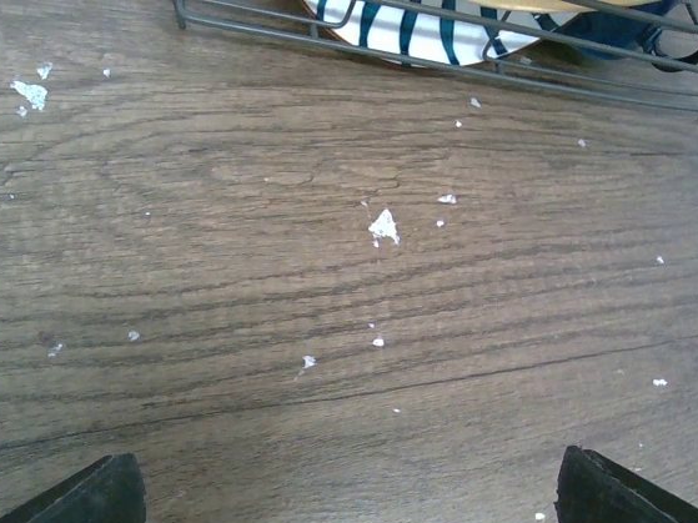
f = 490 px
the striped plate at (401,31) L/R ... right
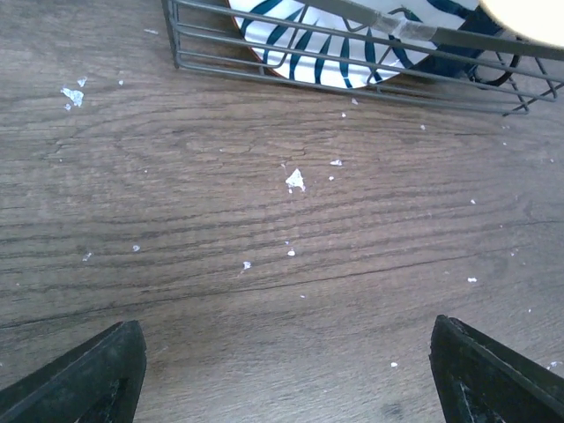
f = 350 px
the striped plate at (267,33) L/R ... left
